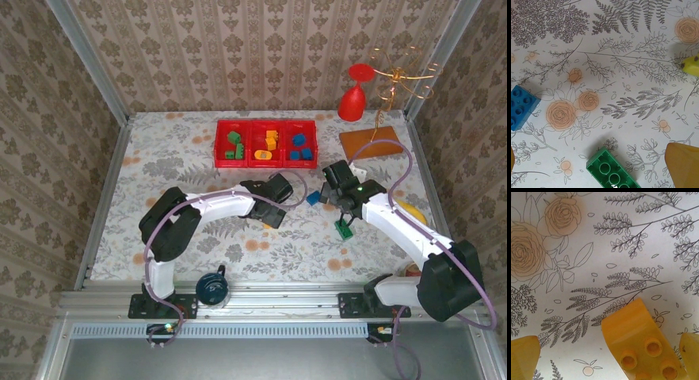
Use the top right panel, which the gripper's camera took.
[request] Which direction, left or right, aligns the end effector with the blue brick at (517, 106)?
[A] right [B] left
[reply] B
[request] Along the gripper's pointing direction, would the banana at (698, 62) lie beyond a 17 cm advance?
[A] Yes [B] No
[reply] B
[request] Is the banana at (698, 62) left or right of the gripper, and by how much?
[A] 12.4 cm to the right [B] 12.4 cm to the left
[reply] A
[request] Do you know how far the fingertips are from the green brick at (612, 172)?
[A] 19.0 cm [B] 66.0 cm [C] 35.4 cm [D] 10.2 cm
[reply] D
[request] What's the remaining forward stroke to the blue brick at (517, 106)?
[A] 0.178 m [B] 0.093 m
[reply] B
